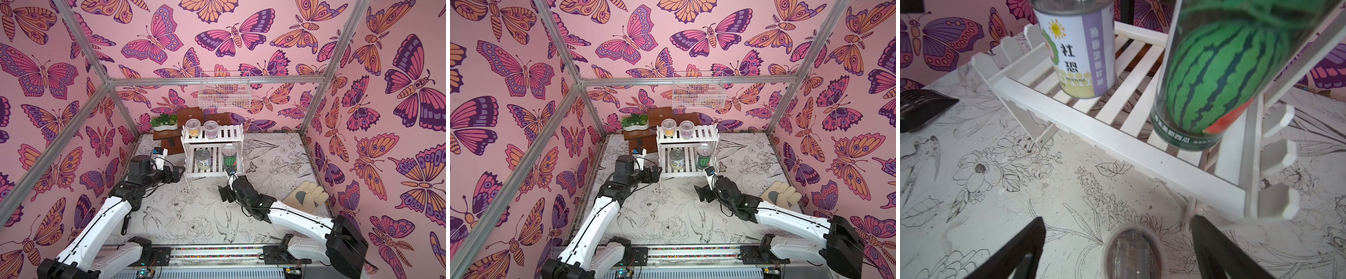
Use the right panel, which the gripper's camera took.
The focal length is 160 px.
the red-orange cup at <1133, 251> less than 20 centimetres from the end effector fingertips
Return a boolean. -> True
